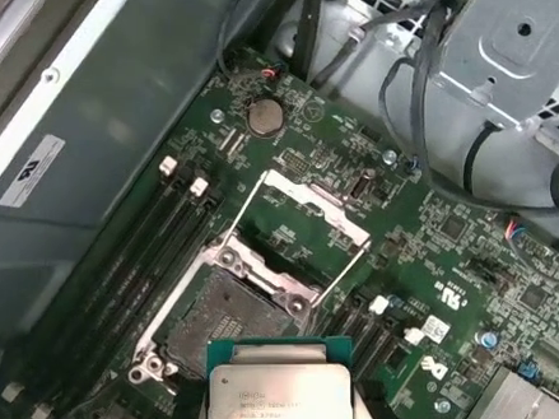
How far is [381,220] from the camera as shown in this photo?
0.29 m

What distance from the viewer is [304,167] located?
0.951ft

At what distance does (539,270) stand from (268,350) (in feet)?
0.61

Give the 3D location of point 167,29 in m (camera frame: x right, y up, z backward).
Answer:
(-0.047, 0.075, -0.207)

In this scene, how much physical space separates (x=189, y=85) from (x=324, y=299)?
14.0cm

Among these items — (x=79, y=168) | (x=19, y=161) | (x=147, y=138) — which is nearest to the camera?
(x=19, y=161)

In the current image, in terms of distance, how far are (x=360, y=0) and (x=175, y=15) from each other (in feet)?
0.46

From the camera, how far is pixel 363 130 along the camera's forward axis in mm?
288

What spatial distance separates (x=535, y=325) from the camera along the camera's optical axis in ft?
0.95

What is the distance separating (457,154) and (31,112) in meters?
0.24

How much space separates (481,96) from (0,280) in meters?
0.22

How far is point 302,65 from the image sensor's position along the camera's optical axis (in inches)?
11.95

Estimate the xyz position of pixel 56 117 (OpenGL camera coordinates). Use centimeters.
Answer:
(-7.6, 3.2, -16.9)

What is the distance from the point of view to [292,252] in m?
0.29

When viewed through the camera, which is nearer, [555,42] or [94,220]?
[555,42]

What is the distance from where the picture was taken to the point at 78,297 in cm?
28.0

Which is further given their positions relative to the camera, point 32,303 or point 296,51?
point 296,51

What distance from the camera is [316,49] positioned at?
0.31 m

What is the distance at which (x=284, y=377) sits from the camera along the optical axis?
0.15 metres

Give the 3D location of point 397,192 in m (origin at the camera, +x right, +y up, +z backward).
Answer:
(0.067, 0.009, -0.291)

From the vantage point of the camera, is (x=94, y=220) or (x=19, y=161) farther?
(x=94, y=220)

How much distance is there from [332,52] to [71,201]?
0.18 m

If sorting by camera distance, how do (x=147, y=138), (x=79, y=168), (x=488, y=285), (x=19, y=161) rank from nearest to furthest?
(x=19, y=161) → (x=79, y=168) → (x=147, y=138) → (x=488, y=285)
